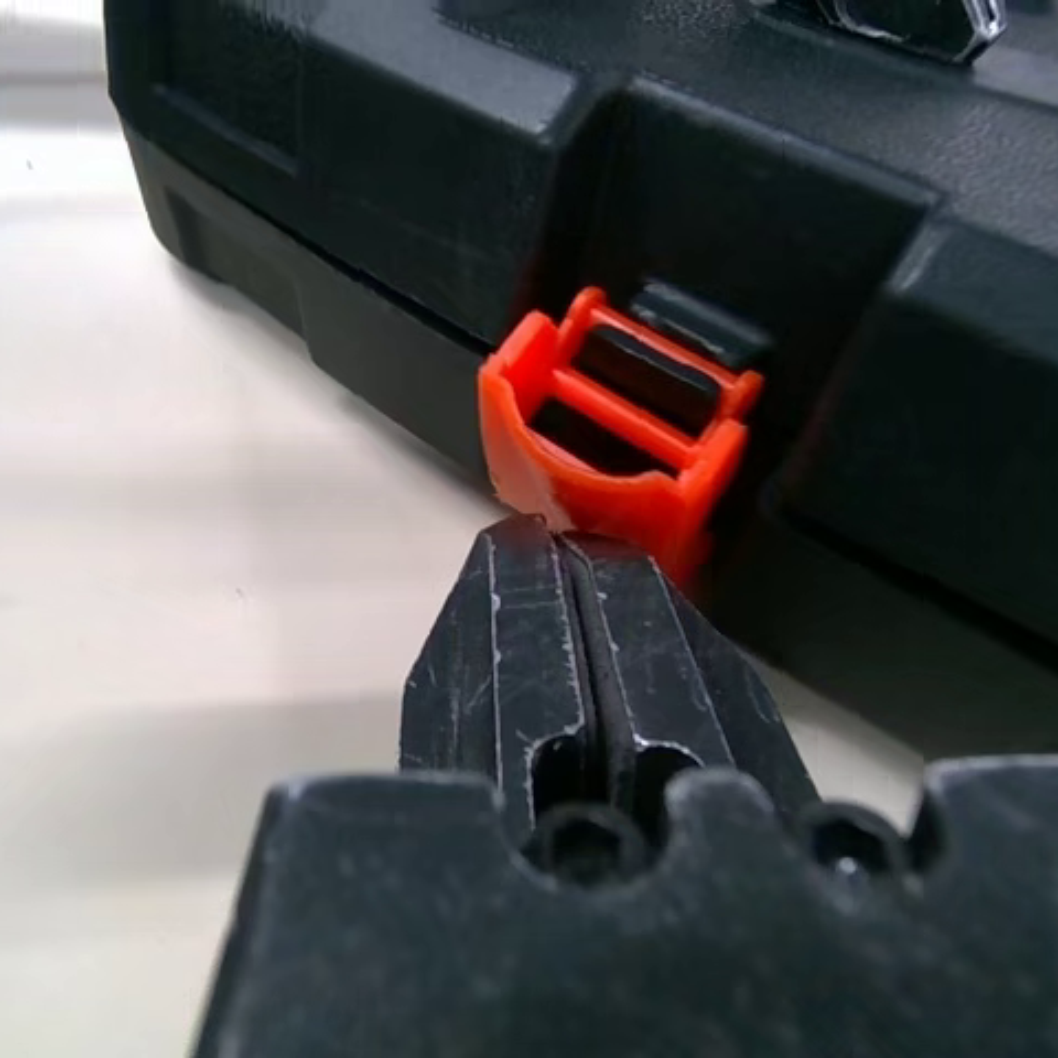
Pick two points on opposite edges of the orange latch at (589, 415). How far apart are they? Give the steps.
Actual size ≈ 3.0 cm
Edge pixels: (486, 361), (726, 488)
Size in pixels = √((726 - 486)² + (488 - 361)²) = 272 px
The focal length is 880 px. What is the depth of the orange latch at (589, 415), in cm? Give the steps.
Distance from the camera = focal length × actual size / size in pixels = 880 × 3.0 / 272 = 9.7 cm
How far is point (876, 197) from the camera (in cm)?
8.1
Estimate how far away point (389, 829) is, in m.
0.05
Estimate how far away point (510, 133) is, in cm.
9.1
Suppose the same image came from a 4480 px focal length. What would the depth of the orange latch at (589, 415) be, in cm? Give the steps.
Distance from the camera = focal length × actual size / size in pixels = 4480 × 3.0 / 272 = 49.4 cm
